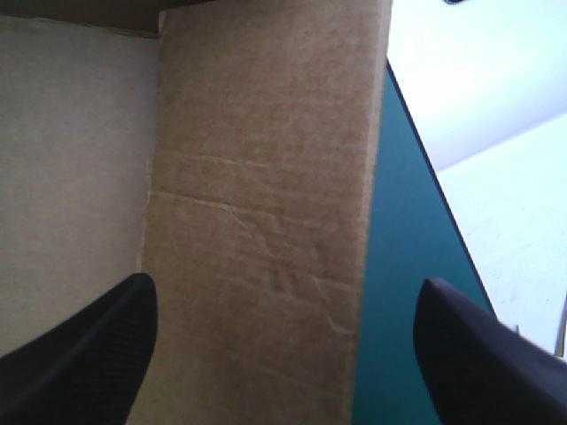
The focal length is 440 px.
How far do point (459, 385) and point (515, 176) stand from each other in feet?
0.726

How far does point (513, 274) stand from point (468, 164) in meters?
0.079

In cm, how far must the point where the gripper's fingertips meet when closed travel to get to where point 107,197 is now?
14.0

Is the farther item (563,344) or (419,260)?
(563,344)

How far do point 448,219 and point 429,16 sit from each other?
0.122 m

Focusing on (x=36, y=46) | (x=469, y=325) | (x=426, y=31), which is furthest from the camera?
(x=426, y=31)

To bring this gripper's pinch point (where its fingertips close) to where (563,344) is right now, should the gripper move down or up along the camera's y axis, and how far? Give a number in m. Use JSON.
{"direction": "down", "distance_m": 0.071}

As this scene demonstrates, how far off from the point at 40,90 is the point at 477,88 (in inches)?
9.74

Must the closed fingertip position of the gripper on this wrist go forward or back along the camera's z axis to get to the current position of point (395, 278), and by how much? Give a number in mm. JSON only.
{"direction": "forward", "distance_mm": 124}

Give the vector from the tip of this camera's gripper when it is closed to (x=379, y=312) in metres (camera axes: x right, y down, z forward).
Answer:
(0.053, 0.035, 0.124)

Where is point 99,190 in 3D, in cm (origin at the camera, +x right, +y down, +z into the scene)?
(-9.3, -0.1, 22.4)

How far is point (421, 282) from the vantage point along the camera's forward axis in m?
0.248

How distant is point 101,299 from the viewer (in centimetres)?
10.1

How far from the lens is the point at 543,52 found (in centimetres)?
27.5

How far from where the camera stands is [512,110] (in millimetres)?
277

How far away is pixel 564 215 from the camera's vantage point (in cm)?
28.7

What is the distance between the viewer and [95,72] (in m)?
0.222

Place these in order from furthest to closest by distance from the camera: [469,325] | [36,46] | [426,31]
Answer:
[426,31], [36,46], [469,325]

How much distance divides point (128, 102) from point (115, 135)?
0.018 meters

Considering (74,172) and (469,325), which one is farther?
(74,172)

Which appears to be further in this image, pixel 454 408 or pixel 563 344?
pixel 563 344

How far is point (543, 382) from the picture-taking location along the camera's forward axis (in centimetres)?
7.3

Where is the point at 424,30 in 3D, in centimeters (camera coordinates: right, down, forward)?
(8.6, -9.7, 26.6)

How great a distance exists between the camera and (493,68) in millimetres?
273

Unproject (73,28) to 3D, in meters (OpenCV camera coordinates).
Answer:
(-0.104, -0.081, 0.220)

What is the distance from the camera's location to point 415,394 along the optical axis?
249mm

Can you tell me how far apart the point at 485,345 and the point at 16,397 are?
0.266 feet
